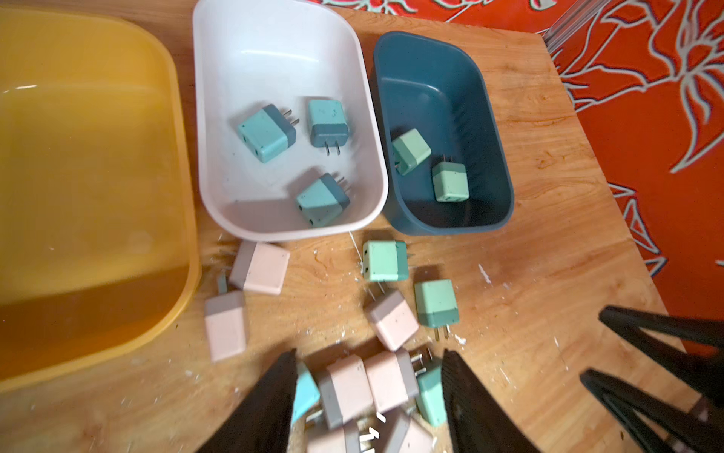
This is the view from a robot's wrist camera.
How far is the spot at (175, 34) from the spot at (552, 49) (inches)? Roughly 30in.
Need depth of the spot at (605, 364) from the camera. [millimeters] I'd estimate 371mm.
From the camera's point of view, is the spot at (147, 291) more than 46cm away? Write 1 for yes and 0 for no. 0
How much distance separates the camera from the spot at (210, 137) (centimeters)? Maybe 22cm.
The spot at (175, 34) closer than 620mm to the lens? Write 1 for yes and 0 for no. 1
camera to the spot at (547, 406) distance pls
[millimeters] Roughly 321mm from the viewpoint.
